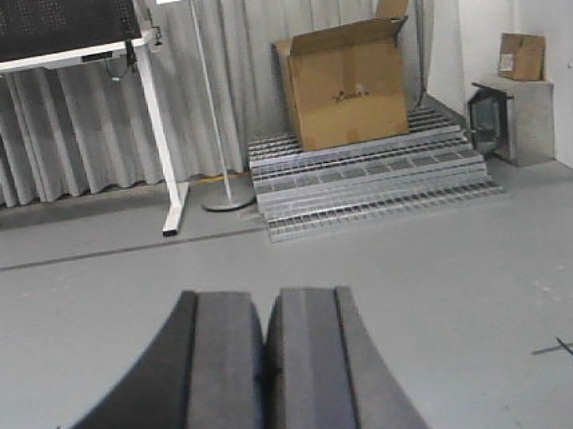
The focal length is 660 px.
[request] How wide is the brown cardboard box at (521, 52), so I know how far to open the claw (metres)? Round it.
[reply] 0.19 m
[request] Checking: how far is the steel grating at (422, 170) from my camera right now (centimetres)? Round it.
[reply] 272 cm
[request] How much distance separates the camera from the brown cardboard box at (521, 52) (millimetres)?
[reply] 2847 mm
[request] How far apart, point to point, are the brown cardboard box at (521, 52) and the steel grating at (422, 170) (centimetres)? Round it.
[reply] 69 cm
